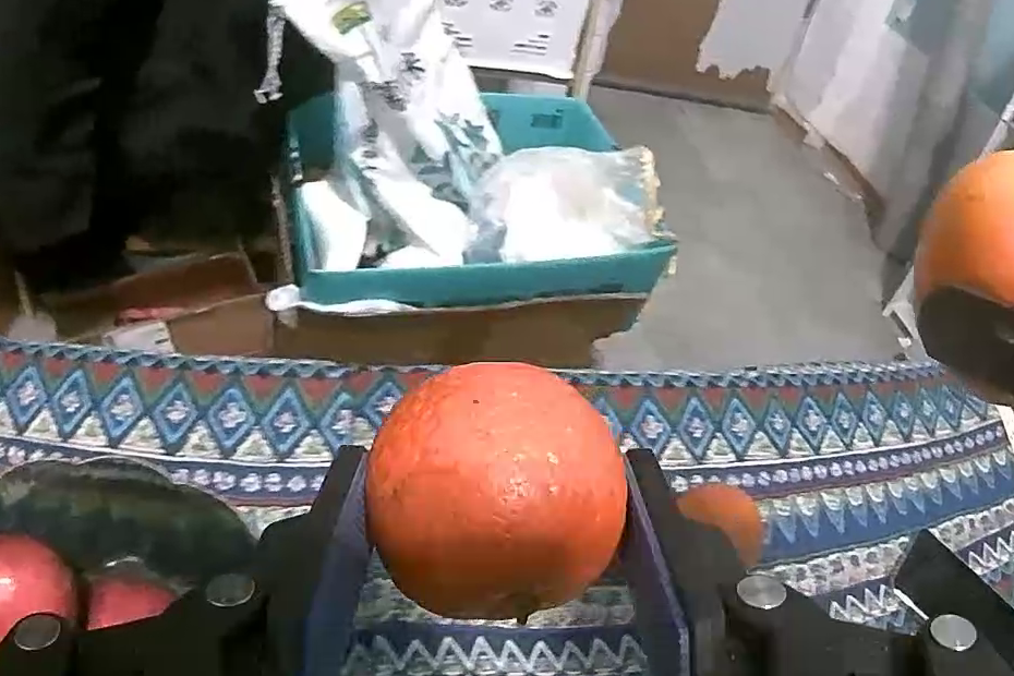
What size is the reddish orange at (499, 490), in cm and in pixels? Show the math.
Physical span ≈ 4.1 cm
Edges: (366, 490), (626, 490)
Span in pixels = 626 − 366 = 260 px
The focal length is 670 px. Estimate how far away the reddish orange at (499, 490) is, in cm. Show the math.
Depth = focal length × physical span ÷ span in pixels = 670 × 4.1 ÷ 260 = 10.6 cm
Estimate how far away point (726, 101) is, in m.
1.852
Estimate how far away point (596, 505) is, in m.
0.099
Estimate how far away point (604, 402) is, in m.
0.445
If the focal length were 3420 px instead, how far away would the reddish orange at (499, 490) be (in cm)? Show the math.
Depth = focal length × physical span ÷ span in pixels = 3420 × 4.1 ÷ 260 = 53.9 cm
